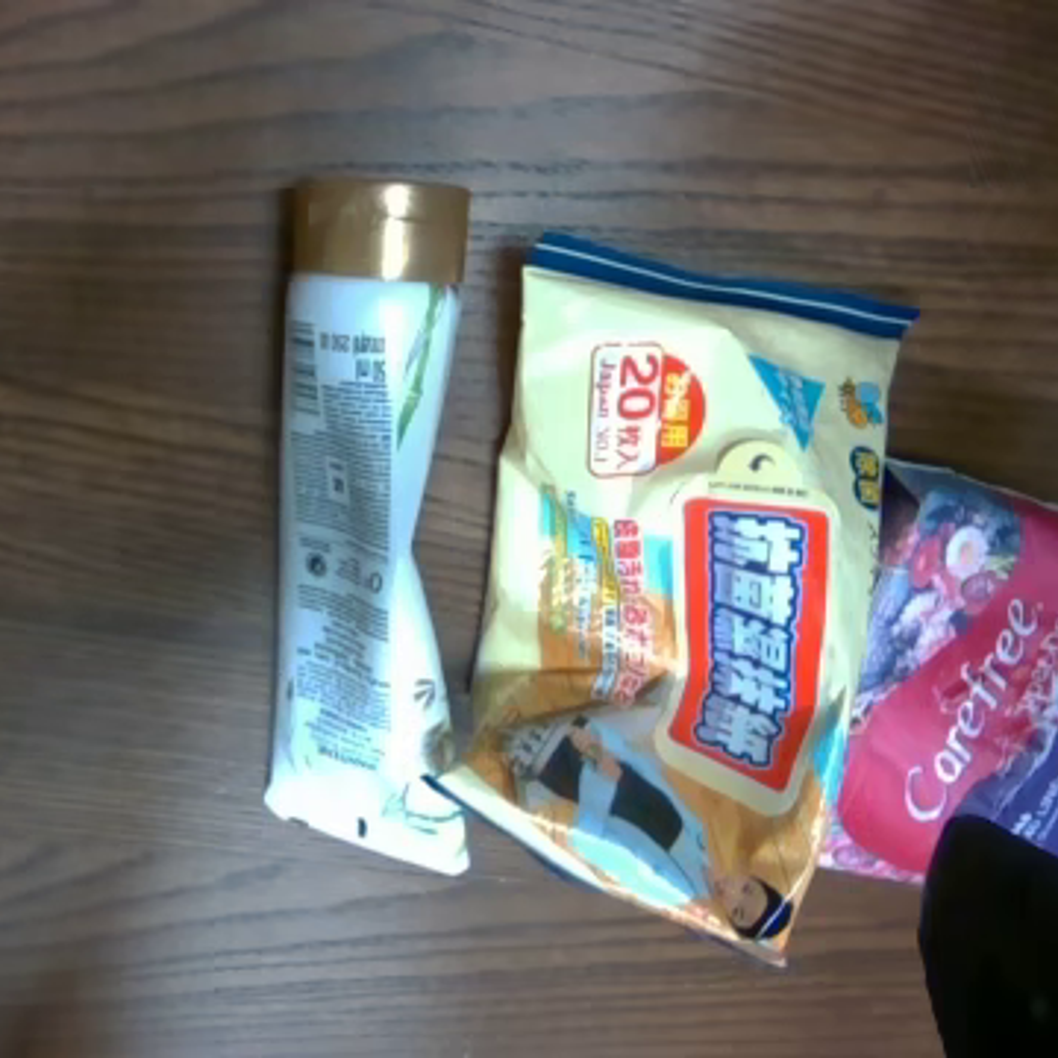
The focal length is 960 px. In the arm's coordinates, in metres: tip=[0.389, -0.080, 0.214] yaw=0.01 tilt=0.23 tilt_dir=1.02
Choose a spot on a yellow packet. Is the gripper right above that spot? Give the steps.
Yellow packet: at (686, 509)
Spot straight below the gripper: (324, 484)
Gap right in the image: about 0.106 m
Gap up in the image: about -0.009 m
Image right, in the arm's axes = (cos(yaw), sin(yaw)) = (cos(0.01), sin(0.01)) = (1.000, 0.010)
Image up, in the arm's axes = (-sin(yaw), cos(yaw)) = (-0.010, 1.000)
Move = gap right * image right + gap up * image up = 0.106 * (1.000, 0.010) + (-0.009) * (-0.010, 1.000) = (0.106, -0.008) m
Target = tip + move = (0.389, -0.080) + (0.106, -0.008) = (0.495, -0.088) m
Distance to move = sqrt(0.106^2 + (-0.008)^2) = 0.106 m
Lined up (within 0.02 m)? 0.106 >= 0.02, so no
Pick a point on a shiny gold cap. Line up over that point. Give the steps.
Shiny gold cap: at (380, 230)
Spot straight below the gripper: (324, 484)
Gap right in the image: about 0.015 m
Gap up in the image: about 0.068 m
Image right, in the arm's axes = (cos(yaw), sin(yaw)) = (cos(0.01), sin(0.01)) = (1.000, 0.010)
Image up, in the arm's axes = (-sin(yaw), cos(yaw)) = (-0.010, 1.000)
Move = gap right * image right + gap up * image up = 0.015 * (1.000, 0.010) + 0.068 * (-0.010, 1.000) = (0.014, 0.068) m
Target = tip + move = (0.389, -0.080) + (0.014, 0.068) = (0.403, -0.012) m
Distance to move = sqrt(0.014^2 + 0.068^2) = 0.069 m
Lined up already (within 0.02 m)? 0.069 >= 0.02, so no
